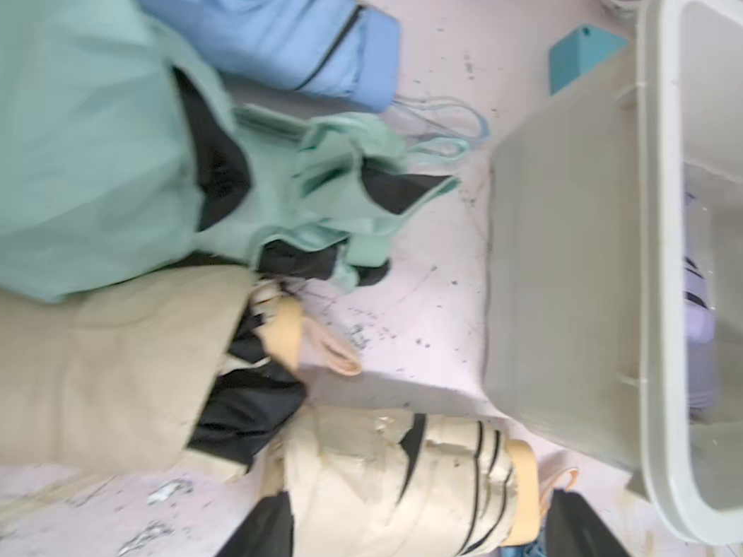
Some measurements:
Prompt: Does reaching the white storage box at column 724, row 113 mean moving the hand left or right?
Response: right

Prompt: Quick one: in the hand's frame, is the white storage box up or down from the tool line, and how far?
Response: up: 0.03 m

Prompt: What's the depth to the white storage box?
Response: 0.29 m

